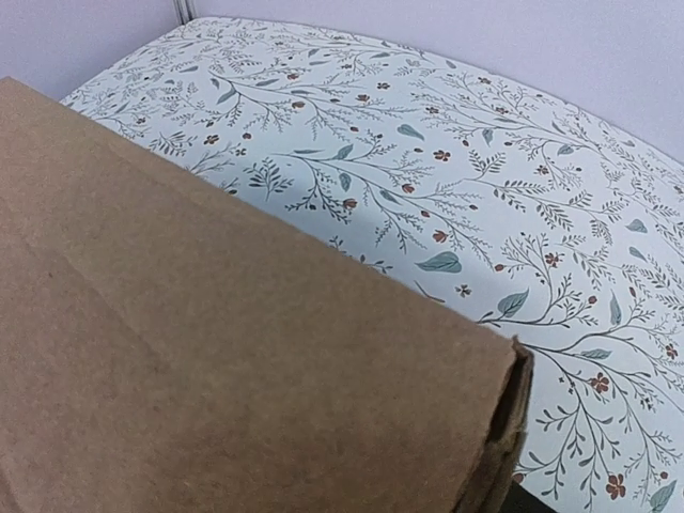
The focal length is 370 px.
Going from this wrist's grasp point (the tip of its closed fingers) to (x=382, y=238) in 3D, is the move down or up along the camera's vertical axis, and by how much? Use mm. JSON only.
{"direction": "up", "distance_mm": 65}

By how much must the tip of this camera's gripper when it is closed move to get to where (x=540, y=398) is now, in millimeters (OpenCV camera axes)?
(127, 41, 109)

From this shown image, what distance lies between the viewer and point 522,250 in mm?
269

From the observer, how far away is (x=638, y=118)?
359mm

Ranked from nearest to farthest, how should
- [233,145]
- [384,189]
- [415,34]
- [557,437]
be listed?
[557,437] → [384,189] → [233,145] → [415,34]

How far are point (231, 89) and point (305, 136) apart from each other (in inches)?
6.06

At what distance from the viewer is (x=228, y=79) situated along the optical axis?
435mm

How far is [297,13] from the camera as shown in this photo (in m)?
0.538

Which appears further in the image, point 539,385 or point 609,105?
point 609,105

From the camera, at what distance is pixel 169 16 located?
617mm

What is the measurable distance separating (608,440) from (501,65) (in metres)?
0.472

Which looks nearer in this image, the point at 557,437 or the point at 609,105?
the point at 557,437

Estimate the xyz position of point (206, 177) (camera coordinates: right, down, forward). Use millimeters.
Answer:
(-128, -72, 321)

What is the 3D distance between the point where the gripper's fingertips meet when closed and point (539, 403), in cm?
17.1

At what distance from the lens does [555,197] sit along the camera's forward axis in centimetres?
30.5

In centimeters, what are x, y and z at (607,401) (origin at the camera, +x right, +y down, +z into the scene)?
(18.5, 10.3, 19.4)

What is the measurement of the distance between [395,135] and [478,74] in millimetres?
207

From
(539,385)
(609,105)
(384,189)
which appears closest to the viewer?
(539,385)

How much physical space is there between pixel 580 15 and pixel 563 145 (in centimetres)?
18.2

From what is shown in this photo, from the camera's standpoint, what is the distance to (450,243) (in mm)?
274

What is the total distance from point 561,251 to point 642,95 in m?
0.304

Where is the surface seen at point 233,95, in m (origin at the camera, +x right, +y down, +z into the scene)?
(-0.135, -0.196, 0.407)

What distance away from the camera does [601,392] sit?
19.9 centimetres

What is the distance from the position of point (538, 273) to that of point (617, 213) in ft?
0.465

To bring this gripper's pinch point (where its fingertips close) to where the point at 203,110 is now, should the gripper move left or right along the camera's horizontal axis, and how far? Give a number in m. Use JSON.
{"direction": "left", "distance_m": 0.168}

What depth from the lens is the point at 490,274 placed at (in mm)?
257

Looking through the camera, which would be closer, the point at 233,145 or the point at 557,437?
the point at 557,437
